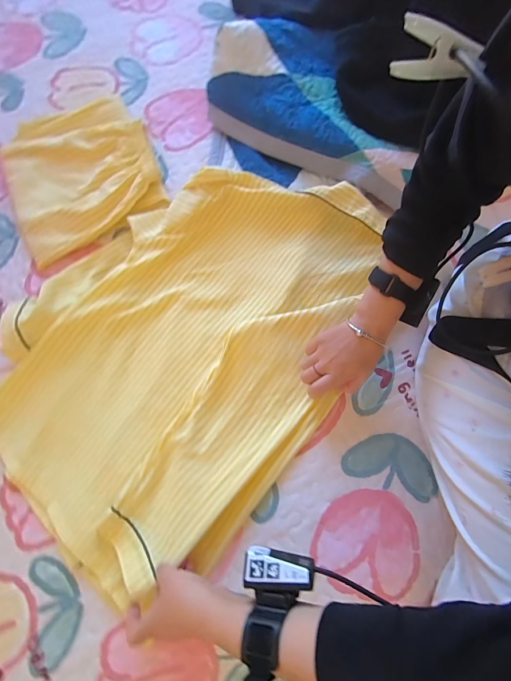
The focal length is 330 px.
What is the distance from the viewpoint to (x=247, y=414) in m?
0.49

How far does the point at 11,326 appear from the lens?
1.755ft

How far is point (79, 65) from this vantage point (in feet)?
2.33

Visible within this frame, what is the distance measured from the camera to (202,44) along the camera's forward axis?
0.68m

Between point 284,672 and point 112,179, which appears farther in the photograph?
point 112,179

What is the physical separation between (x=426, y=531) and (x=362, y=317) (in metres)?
0.30

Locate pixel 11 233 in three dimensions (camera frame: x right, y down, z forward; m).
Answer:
(-0.415, -0.188, 0.631)

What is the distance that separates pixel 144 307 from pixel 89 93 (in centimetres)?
48.5

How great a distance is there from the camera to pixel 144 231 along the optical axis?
1.871ft

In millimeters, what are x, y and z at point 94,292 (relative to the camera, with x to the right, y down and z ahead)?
(-241, -75, 548)

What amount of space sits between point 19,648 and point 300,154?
80.0 centimetres

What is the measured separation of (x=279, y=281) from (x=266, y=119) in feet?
0.91

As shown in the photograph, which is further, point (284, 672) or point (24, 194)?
point (24, 194)

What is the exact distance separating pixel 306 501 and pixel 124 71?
34.01 inches

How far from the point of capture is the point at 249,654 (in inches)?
11.54

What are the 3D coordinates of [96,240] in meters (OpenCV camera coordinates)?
(-0.262, -0.172, 0.601)

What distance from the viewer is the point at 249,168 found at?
581mm

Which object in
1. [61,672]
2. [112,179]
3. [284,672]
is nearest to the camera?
[284,672]

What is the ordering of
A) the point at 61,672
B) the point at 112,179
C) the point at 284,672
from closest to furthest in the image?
the point at 284,672, the point at 61,672, the point at 112,179

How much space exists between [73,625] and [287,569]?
32.5cm

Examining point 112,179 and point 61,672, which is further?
point 112,179

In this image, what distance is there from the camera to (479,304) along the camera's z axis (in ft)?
1.23

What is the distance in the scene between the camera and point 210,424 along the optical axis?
48.6 centimetres
